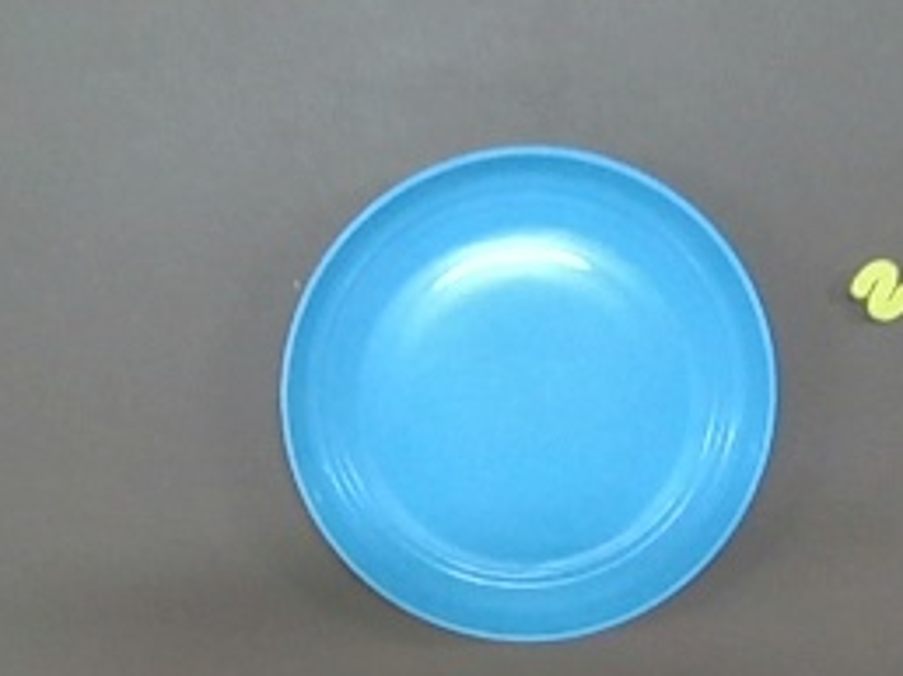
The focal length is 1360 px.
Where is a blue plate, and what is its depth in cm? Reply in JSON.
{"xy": [530, 390], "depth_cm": 55.4}
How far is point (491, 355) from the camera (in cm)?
55.1
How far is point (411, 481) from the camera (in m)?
0.559
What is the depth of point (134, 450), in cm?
56.4
